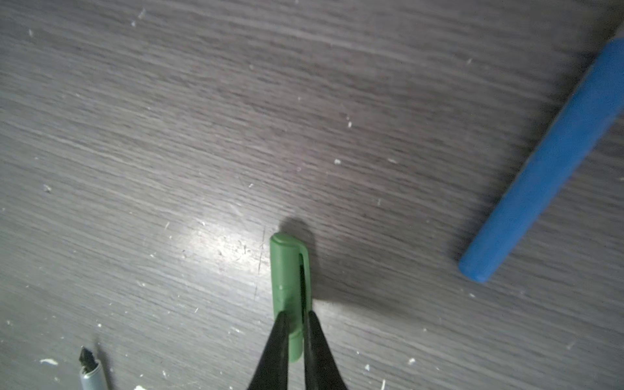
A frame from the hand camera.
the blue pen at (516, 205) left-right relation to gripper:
Right.
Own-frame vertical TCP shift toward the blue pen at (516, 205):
Up.
